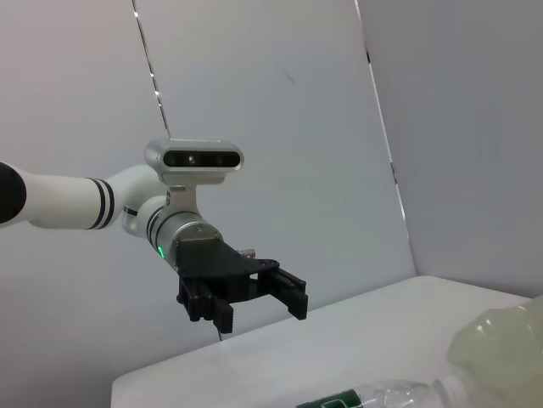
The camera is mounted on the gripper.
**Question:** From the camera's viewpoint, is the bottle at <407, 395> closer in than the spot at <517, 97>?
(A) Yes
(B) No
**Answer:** A

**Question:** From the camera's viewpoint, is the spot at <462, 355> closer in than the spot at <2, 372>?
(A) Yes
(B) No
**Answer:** A

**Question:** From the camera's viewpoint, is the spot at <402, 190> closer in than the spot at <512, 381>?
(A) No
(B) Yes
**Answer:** A

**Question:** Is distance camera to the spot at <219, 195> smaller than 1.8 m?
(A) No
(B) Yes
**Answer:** B

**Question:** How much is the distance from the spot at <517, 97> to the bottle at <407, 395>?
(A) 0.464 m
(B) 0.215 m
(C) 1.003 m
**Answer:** A

